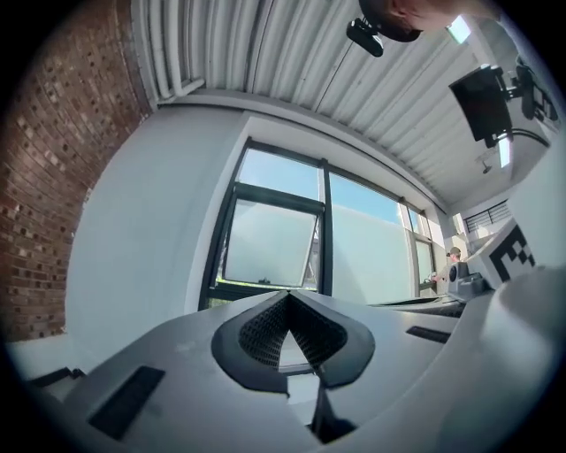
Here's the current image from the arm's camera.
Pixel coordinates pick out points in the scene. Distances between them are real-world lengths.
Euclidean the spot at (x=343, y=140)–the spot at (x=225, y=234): 1566 millimeters
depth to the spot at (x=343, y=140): 1305 millimeters
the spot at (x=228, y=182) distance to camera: 1011 millimeters
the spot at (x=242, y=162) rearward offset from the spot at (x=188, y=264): 624 millimeters
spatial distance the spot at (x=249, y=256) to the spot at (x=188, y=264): 665 millimeters
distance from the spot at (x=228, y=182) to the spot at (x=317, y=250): 961 millimeters
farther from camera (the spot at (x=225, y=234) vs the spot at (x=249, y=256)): The spot at (x=249, y=256)
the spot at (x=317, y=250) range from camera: 1167 millimeters
